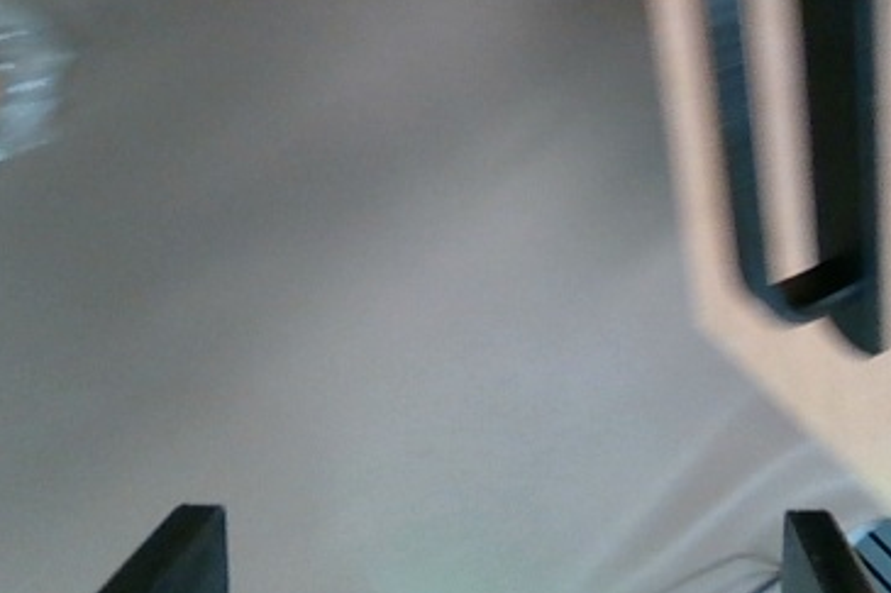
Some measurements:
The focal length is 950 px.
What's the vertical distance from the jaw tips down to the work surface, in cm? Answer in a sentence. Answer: The drop is 29.6 cm.
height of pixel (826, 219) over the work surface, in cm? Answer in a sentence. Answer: Its height is 23.0 cm.
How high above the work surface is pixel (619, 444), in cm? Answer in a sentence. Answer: It's 0.0 cm up.
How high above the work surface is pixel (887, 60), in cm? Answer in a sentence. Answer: Its height is 24.4 cm.
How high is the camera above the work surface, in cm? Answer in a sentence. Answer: The camera is at 40.9 cm.
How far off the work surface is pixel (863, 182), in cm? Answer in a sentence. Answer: Its height is 24.1 cm.
